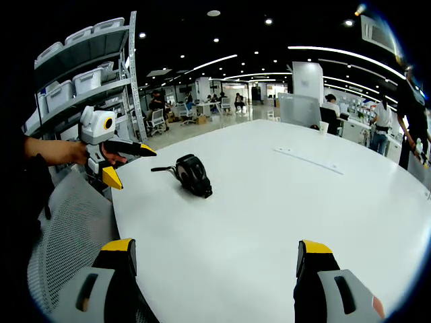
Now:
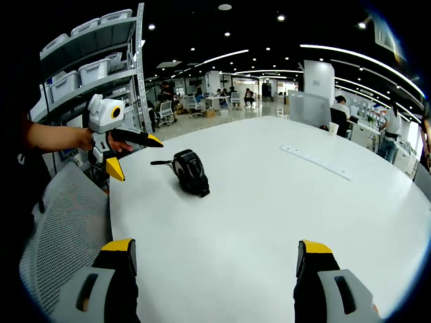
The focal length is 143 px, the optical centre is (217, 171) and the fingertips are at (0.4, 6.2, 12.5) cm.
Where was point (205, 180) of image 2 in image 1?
[207, 182]
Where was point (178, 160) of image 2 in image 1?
[181, 164]
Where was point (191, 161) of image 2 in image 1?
[194, 165]
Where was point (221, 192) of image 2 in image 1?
[223, 193]
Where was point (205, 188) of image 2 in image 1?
[208, 189]
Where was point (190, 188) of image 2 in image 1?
[194, 190]
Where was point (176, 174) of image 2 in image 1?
[178, 179]
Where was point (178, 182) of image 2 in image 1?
[181, 186]
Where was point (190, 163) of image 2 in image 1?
[194, 167]
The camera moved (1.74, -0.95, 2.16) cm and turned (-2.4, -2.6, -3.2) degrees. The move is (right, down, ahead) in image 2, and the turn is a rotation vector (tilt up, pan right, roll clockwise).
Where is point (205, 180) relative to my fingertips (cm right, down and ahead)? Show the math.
In image 1: (207, 182)
Lens distortion: small
With the camera's turn undone = (207, 182) rotated by (2.4, 2.6, 3.2) degrees = (213, 176)
Shift in x = 213 − 205 = 8 px, too small to triangulate
Depth ≈ 30.9 cm
Right of the camera = (x − centre x) × depth / focal length = (205 − 217) × 30.9 / 143 = -2.6 cm
Down from the camera = (y − centre y) × depth / focal length = (180 − 171) × 30.9 / 143 = 1.9 cm
Offset = (right, down, depth) − fingertips = (-2.6, 1.9, 30.9) − (0.4, 6.2, 12.5) = (-3.0, -4.3, 18.4) cm
Between the fingers? no
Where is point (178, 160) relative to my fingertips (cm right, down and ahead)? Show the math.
In image 1: (181, 164)
Lens distortion: small
With the camera's turn undone = (181, 164) rotated by (2.4, 2.6, 3.2) degrees = (188, 156)
Shift in x = 188 − 178 = 10 px
Pixels from centre = 188 − 217 = -29 px
Depth = (focal length × move right − pixels from centre × move ahead) / shift = (143 × 1.74 − (-29) × 2.16) / 10 = (248.82 − (-62.64)) / 10 = 311.46 / 10 = 31.1 cm
Right of the camera ≈ -8.9 cm
Down from the camera ≈ -2.6 cm
Offset = (right, down, depth) − fingertips = (-8.9, -2.6, 31.1) − (0.4, 6.2, 12.5) = (-9.3, -8.8, 18.6) cm
Between the fingers? no
